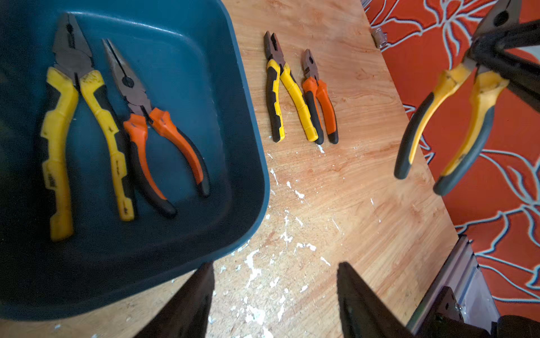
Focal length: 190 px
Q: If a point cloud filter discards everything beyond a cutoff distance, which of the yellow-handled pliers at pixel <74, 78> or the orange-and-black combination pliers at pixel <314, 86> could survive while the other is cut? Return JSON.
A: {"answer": "the yellow-handled pliers"}
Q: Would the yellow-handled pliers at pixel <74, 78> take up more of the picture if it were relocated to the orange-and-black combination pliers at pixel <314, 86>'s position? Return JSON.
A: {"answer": "no"}
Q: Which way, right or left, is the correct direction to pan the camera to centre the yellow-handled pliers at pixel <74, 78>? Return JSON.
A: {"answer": "left"}
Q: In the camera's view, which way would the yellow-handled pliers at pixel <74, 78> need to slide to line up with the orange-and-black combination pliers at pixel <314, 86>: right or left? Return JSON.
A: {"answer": "right"}
